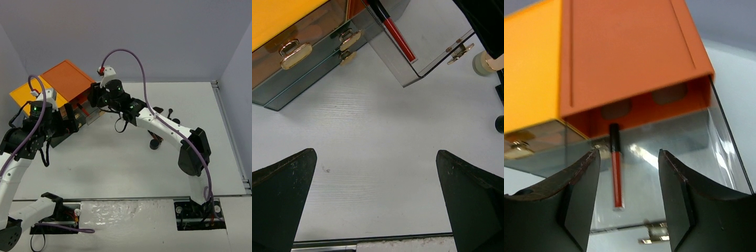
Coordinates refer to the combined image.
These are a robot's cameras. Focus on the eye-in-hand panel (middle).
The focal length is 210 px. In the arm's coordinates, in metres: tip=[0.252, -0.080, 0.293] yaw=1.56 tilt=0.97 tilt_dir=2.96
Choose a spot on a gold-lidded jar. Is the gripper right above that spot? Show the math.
Gold-lidded jar: pixel (488, 62)
Spot straight below the gripper: (348, 145)
Gap right in the picture ≈ 0.297 m
Gap up in the picture ≈ 0.183 m
Picture right, in the arm's axes = (cos(yaw), sin(yaw)) = (cos(1.56), sin(1.56)) = (0.011, 1.000)
Picture up, in the arm's axes = (-sin(yaw), cos(yaw)) = (-1.000, 0.011)
Move = gap right × picture right + gap up × picture up = 0.297 × (0.011, 1.000) + 0.183 × (-1.000, 0.011) = (-0.180, 0.299) m
Target = tip + move = (0.252, -0.080) + (-0.180, 0.299) = (0.072, 0.219) m
Distance to move = √((-0.180)² + 0.299²) = 0.349 m
Lined up (within 0.02 m)? 0.349 ≥ 0.02, so no
